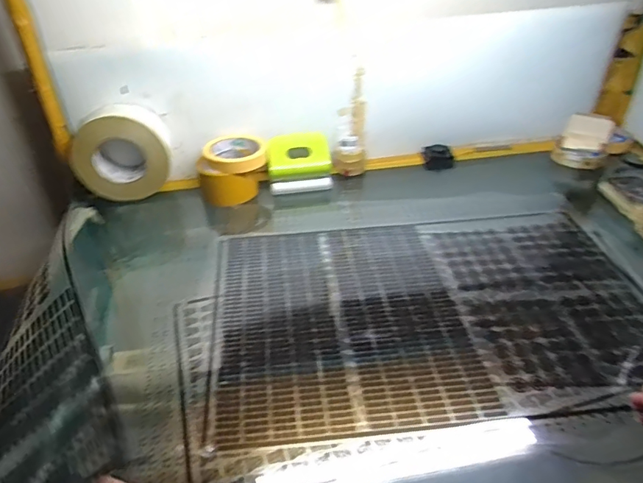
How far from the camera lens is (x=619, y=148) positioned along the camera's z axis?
34.71 inches

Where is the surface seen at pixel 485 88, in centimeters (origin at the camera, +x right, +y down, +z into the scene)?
(37.8, -35.3, 111.6)

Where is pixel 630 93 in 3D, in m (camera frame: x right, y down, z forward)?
(0.593, -0.286, 0.944)

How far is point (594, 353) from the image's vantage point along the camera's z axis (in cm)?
51.5

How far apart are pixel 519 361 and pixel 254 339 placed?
0.915ft

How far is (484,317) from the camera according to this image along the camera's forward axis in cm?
55.8

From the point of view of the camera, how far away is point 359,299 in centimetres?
57.8

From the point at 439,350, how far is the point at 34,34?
2.237 ft

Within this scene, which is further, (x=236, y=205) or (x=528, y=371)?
(x=236, y=205)

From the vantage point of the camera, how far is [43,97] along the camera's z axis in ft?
2.258

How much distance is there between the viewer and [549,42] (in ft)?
2.984

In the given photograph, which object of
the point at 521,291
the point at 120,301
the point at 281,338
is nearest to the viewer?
the point at 281,338

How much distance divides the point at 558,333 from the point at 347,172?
0.435 m

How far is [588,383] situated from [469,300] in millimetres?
147

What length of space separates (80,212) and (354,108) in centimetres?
48.7

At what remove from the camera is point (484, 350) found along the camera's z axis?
511mm

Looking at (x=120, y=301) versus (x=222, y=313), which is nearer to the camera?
(x=222, y=313)

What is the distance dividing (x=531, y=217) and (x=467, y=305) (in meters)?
0.237

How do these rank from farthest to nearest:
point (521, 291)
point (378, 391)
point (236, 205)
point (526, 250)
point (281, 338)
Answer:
point (236, 205) > point (526, 250) > point (521, 291) > point (281, 338) > point (378, 391)

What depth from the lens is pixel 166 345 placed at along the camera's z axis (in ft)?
1.716

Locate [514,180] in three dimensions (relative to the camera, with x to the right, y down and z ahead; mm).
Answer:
(336, -106, 848)

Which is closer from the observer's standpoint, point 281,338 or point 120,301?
point 281,338

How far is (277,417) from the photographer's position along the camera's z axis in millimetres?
448
